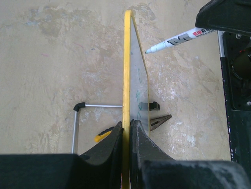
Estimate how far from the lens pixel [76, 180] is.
I'd estimate 3.5 cm.
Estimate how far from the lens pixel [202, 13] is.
I'd estimate 14.8 cm.
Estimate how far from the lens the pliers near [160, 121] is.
I'd estimate 34.2 cm.
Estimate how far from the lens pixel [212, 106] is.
I'd estimate 36.4 cm.
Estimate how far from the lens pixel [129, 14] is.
I'd estimate 15.2 cm.
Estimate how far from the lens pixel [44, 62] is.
I'd estimate 37.0 cm.
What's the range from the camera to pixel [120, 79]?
Close to 36.9 cm.
